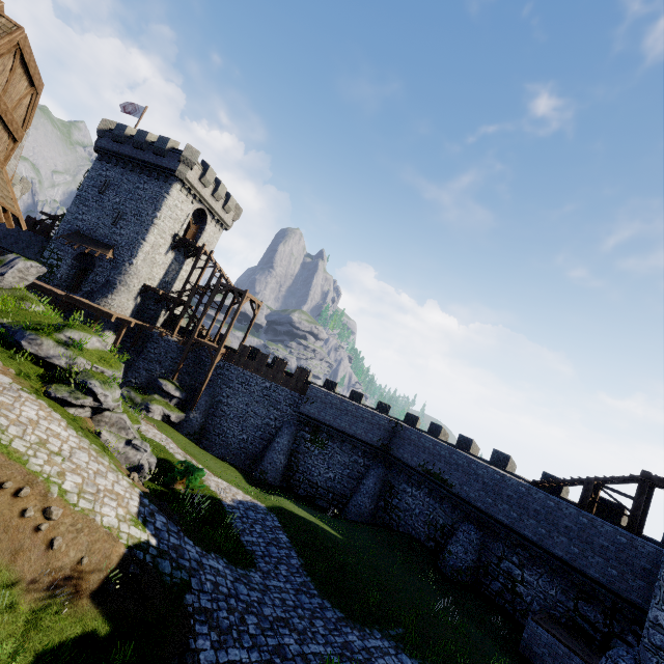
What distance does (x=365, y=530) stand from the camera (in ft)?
72.8

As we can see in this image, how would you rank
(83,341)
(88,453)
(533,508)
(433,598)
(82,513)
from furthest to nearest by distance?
1. (533,508)
2. (433,598)
3. (83,341)
4. (88,453)
5. (82,513)

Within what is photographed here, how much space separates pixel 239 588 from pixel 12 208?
1512 cm

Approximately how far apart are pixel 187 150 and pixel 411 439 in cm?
3250

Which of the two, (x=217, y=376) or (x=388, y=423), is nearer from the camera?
(x=388, y=423)

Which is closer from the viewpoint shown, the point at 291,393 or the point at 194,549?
the point at 194,549

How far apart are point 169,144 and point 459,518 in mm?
39372

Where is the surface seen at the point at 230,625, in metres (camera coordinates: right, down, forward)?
(-2.80, 8.12, 9.20)

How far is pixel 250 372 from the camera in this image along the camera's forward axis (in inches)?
1213

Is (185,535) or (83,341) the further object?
(83,341)

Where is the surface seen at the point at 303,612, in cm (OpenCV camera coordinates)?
(-98, 965, 1141)

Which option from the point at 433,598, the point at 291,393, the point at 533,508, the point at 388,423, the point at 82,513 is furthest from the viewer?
the point at 291,393

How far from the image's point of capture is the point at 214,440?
30109 millimetres

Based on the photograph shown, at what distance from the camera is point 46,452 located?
9281 mm

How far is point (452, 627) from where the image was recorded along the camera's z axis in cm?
1448

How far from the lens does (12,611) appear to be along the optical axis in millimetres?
6926

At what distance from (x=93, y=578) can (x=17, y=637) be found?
56.4 inches

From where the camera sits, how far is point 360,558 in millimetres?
17031

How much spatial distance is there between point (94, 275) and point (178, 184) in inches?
457

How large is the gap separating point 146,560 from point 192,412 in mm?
21970

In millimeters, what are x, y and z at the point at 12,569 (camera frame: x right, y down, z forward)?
(-6963, 5174, 7246)

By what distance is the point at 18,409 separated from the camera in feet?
32.4

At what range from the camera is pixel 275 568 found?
43.6 feet
